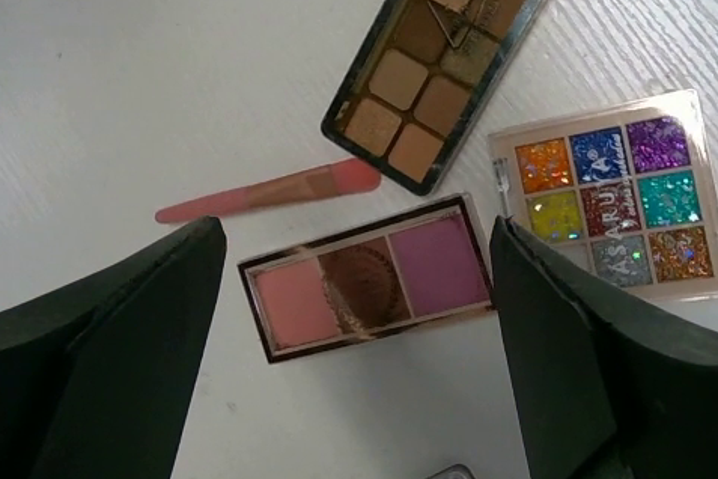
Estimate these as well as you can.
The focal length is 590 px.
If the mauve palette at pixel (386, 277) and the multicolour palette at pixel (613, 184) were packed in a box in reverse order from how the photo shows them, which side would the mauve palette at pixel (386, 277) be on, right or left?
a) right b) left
a)
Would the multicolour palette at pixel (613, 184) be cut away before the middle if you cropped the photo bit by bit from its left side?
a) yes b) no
b)
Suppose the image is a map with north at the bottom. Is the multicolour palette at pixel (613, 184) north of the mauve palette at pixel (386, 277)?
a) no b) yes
a)
